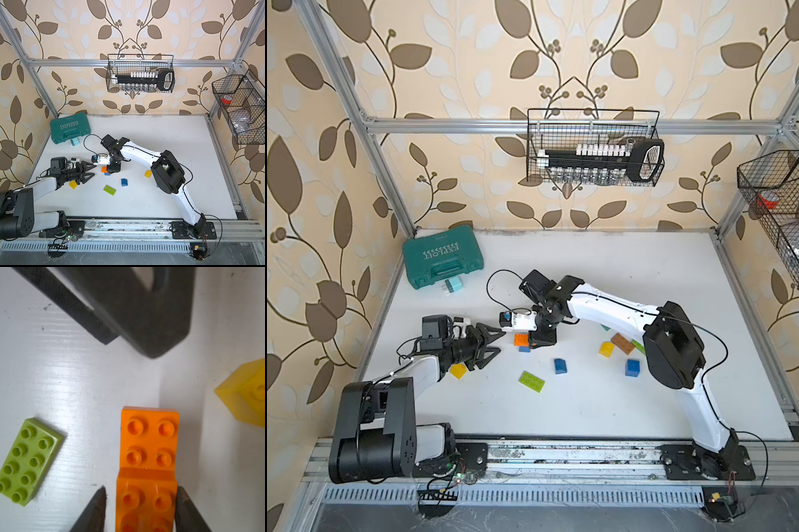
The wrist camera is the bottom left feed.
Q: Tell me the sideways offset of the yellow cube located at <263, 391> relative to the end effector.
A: 0.076 m to the right
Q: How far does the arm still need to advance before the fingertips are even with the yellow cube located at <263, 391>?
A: 0.029 m
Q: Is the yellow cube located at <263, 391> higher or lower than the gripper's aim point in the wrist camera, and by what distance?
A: 0.052 m up
